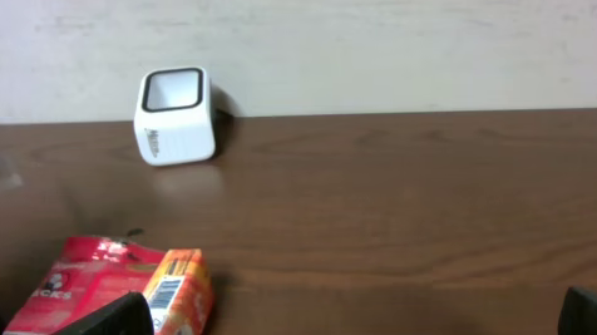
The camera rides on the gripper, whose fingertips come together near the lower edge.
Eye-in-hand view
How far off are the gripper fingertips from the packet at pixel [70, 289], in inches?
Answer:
Close to 10.8 inches.
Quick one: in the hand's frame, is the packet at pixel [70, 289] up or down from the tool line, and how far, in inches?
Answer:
Shift 4.5 inches down.
